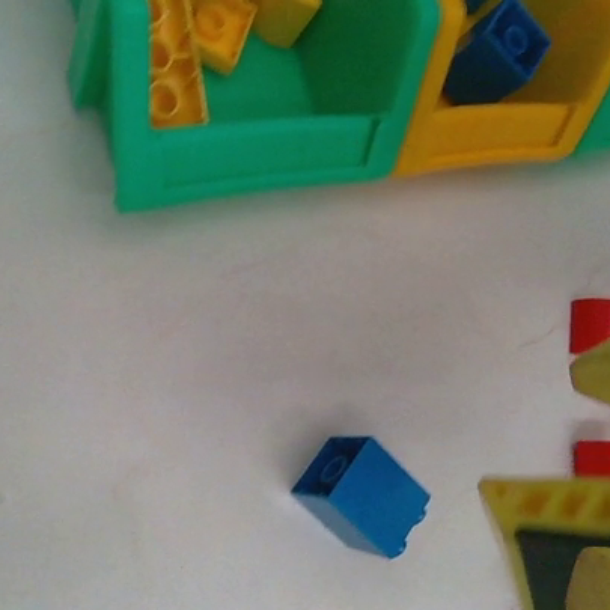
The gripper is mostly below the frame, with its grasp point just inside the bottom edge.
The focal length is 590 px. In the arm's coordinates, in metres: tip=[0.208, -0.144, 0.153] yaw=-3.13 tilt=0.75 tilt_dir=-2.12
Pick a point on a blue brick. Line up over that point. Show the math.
Blue brick: at (354, 485)
Where the gripper would land: (101, 514)
Error right in the image: about 0.089 m
Error up in the image: about 0.009 m
Image right, in the arm's axes = (cos(yaw), sin(yaw)) = (cos(-3.13), sin(-3.13)) = (-1.000, -0.012)
Image up, in the arm's axes = (-sin(yaw), cos(yaw)) = (0.012, -1.000)
Move = error right * image right + error up * image up = 0.089 * (-1.000, -0.012) + 0.009 * (0.012, -1.000) = (-0.089, -0.010) m
Target = tip + move = (0.208, -0.144) + (-0.089, -0.010) = (0.119, -0.154) m
Length of the move = sqrt((-0.089)^2 + (-0.010)^2) = 0.090 m
Lined up to begin with (within 0.02 m)? 0.090 >= 0.02, so no
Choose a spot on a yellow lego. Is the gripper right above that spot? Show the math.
Yellow lego: at (176, 94)
Where the gripper would land: (101, 514)
Error right in the image: about 0.016 m
Error up in the image: about 0.156 m
Image right, in the arm's axes = (cos(yaw), sin(yaw)) = (cos(-3.13), sin(-3.13)) = (-1.000, -0.012)
Image up, in the arm's axes = (-sin(yaw), cos(yaw)) = (0.012, -1.000)
Move = error right * image right + error up * image up = 0.016 * (-1.000, -0.012) + 0.156 * (0.012, -1.000) = (-0.014, -0.156) m
Target = tip + move = (0.208, -0.144) + (-0.014, -0.156) = (0.194, -0.300) m
Length of the move = sqrt((-0.014)^2 + (-0.156)^2) = 0.157 m
Lined up (within 0.02 m)? 0.157 >= 0.02, so no
